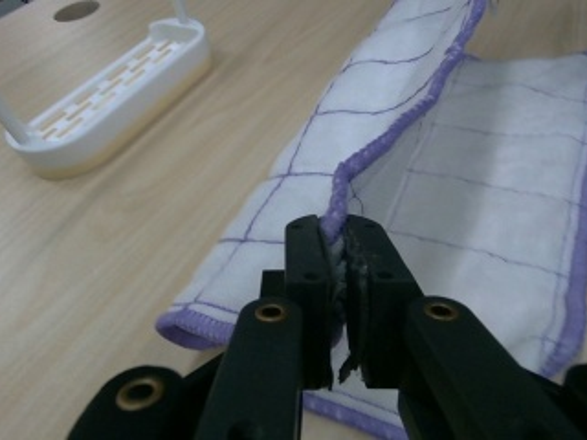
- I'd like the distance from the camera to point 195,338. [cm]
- 16.3 cm
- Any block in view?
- nope
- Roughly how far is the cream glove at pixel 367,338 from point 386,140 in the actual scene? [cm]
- can't see any cream glove
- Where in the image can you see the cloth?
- 481,175
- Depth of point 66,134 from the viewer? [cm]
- 26.5 cm
